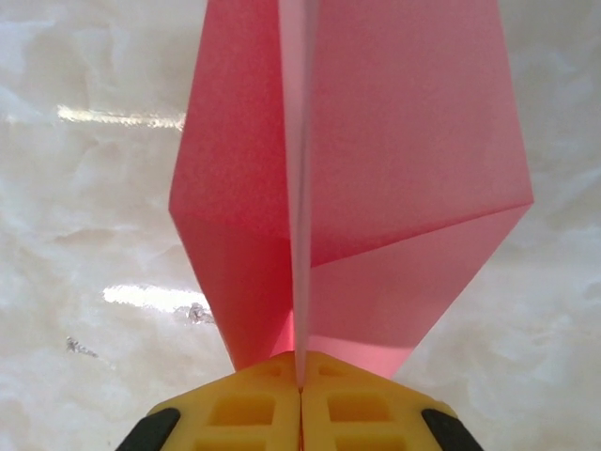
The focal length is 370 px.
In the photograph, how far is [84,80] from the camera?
11.0 centimetres

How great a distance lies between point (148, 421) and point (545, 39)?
0.426ft

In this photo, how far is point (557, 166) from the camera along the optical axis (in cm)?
11.0

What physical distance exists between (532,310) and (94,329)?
158mm

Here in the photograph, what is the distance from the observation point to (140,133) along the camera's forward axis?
11.4 centimetres

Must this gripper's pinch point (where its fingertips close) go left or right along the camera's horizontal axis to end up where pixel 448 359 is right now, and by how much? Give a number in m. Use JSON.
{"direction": "right", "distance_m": 0.053}

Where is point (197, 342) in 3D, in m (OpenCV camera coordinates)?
(-0.038, 0.042, 0.137)

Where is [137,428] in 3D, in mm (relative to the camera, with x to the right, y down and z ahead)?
(-26, 32, 58)

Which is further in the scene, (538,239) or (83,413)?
(83,413)

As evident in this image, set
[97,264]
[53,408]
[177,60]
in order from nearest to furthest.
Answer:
[177,60] < [97,264] < [53,408]

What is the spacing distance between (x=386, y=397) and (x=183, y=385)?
10.2 centimetres

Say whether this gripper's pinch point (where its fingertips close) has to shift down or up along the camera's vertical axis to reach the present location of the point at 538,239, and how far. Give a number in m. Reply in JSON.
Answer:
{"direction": "up", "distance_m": 0.032}

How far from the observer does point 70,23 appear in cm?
10.5

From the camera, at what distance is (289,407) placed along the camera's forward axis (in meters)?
0.064

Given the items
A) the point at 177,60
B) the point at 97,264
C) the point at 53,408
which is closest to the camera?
the point at 177,60

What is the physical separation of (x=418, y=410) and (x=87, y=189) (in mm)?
116

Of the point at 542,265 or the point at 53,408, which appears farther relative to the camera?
the point at 53,408

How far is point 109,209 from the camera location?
122 mm

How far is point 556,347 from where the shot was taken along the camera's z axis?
0.422ft

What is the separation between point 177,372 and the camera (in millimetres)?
142

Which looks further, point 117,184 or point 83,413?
point 83,413

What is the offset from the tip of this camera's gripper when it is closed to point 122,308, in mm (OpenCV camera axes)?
(-66, -6, 41)

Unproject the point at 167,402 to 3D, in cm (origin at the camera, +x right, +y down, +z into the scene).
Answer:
(-2.4, 3.2, 6.7)

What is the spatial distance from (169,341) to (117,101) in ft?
0.279

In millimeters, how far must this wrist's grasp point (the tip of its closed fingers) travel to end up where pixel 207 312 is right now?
52

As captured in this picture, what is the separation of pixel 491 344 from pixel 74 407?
165 millimetres

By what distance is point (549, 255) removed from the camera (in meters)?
0.118
